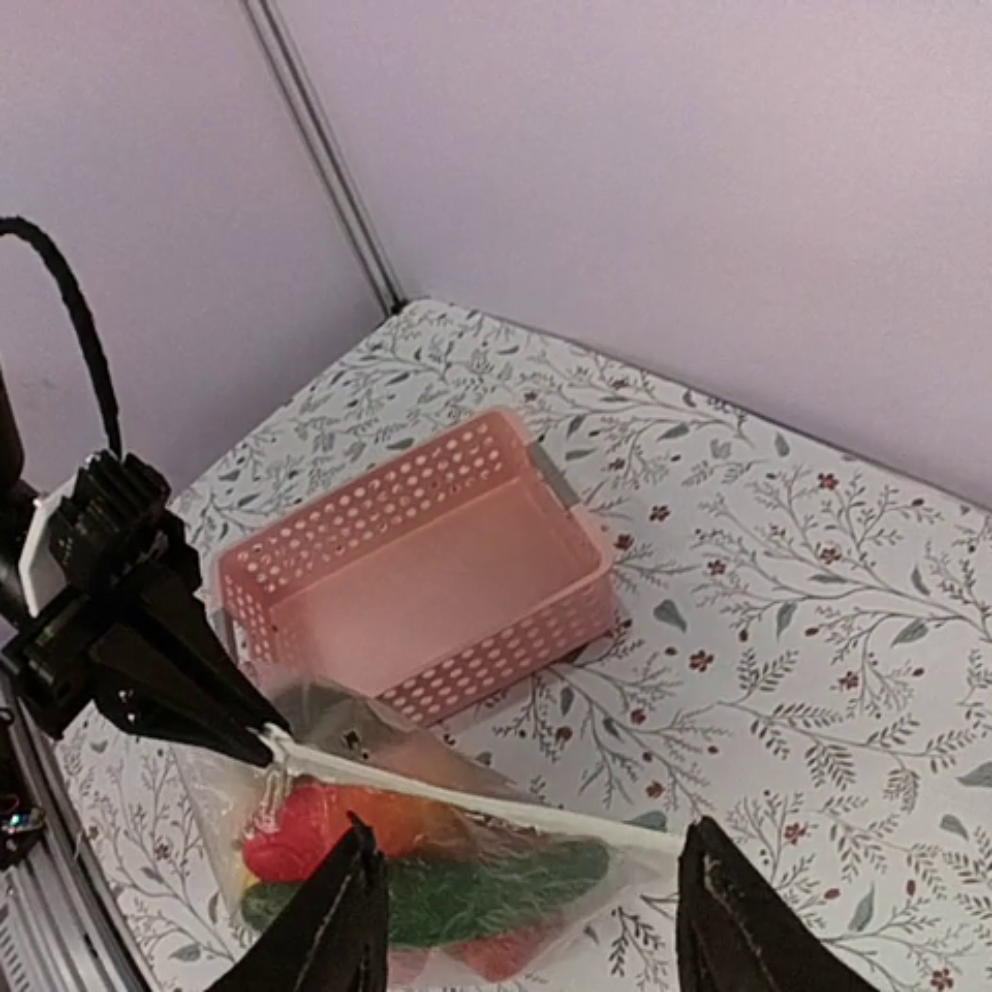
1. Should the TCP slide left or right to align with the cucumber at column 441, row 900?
Easy: left.
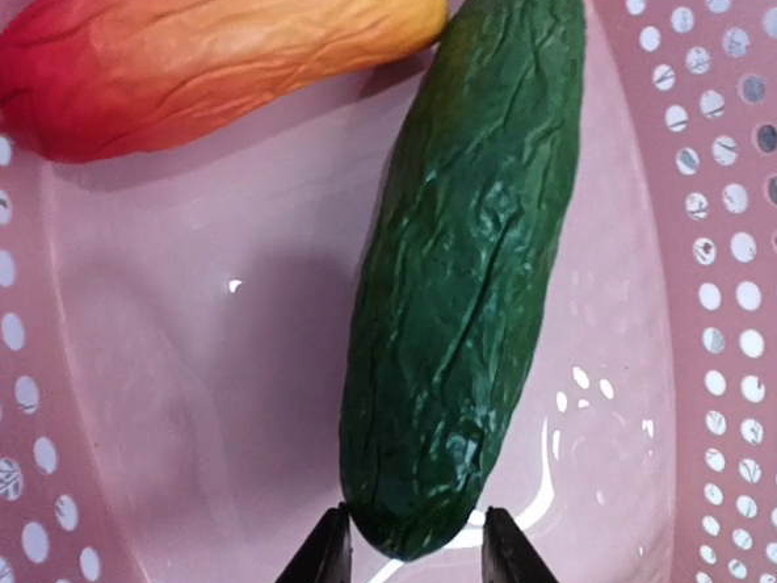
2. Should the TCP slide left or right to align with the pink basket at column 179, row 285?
Easy: left.
